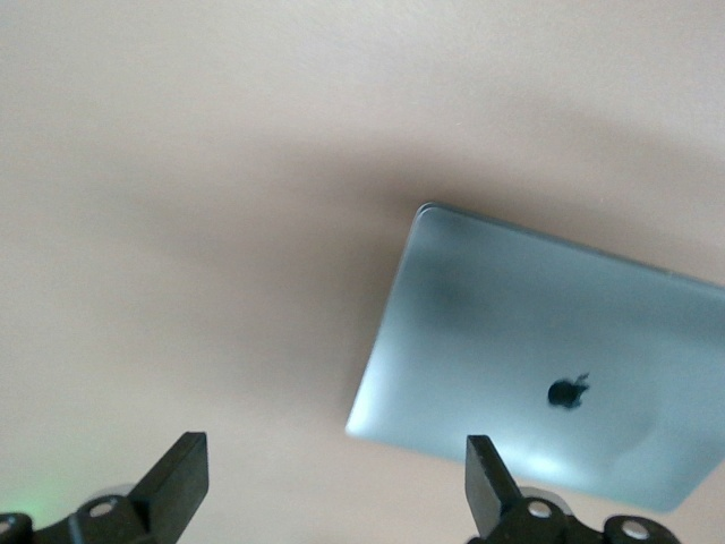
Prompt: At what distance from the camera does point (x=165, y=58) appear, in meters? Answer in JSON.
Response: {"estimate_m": 0.258}

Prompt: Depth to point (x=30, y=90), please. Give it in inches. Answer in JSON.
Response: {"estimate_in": 10.7}

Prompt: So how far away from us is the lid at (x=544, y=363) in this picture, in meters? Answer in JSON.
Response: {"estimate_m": 0.328}

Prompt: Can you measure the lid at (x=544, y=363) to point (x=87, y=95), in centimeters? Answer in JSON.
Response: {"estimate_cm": 35.8}

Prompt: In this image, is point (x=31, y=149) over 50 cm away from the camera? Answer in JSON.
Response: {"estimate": false}

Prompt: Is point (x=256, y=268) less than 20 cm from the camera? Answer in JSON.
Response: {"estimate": false}

